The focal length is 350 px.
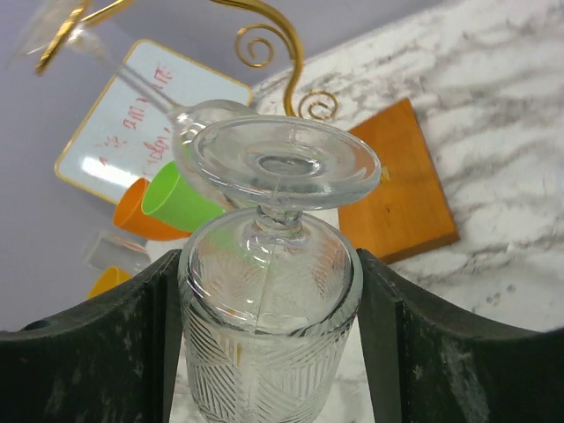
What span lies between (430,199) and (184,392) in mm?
413

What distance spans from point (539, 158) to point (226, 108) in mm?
296

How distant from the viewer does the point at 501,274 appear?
29.4 cm

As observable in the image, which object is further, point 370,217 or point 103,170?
point 103,170

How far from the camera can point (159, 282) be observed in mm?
105

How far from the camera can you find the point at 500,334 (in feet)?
0.201

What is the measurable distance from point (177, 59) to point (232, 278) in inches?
29.93

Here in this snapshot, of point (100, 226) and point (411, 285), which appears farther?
point (100, 226)

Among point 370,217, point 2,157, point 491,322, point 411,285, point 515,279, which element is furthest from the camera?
point 2,157

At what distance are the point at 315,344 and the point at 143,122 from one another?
0.709m

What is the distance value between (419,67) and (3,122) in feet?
2.508

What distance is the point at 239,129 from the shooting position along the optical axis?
0.389 ft

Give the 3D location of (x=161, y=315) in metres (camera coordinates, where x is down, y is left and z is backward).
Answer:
(0.031, 0.037, -0.103)

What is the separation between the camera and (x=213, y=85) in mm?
744

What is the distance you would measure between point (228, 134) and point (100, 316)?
0.218 feet

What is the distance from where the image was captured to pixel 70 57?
74.7cm

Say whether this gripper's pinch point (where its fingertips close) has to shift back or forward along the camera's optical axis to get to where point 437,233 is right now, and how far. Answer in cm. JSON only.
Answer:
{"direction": "forward", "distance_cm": 17.8}

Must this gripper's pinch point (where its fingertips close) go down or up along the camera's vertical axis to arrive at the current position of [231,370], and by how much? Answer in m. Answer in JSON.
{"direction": "down", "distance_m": 0.030}

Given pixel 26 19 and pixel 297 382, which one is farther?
pixel 26 19

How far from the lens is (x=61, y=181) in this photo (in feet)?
2.397

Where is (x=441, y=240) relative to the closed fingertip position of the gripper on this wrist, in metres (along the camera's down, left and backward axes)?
(0.006, -0.157, -0.181)

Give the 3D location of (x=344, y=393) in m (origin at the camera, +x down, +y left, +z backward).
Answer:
(0.174, -0.058, -0.333)

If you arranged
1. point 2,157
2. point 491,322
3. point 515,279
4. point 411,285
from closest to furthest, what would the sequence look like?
point 491,322, point 411,285, point 515,279, point 2,157

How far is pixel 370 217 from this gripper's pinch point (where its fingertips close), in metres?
0.262

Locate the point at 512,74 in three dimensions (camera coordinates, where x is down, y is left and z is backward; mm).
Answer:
(-157, -256, -384)

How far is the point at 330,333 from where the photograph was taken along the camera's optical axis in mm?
105

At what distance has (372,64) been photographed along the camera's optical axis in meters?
0.567
